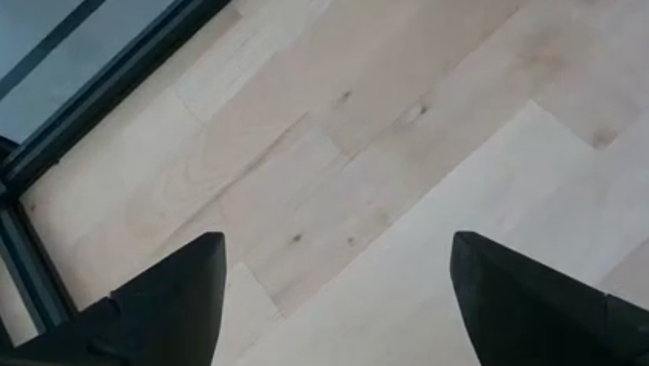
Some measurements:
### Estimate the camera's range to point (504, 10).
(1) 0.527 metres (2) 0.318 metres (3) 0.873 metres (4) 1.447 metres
(2) 0.318 metres

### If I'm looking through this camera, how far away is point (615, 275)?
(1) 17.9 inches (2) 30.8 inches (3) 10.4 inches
(3) 10.4 inches

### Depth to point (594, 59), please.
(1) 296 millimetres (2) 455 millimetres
(1) 296 millimetres

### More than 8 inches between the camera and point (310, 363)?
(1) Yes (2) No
(1) Yes

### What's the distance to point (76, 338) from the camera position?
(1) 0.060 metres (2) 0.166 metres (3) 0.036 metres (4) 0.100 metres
(1) 0.060 metres

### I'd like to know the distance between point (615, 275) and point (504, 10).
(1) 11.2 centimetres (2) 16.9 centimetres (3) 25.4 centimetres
(2) 16.9 centimetres

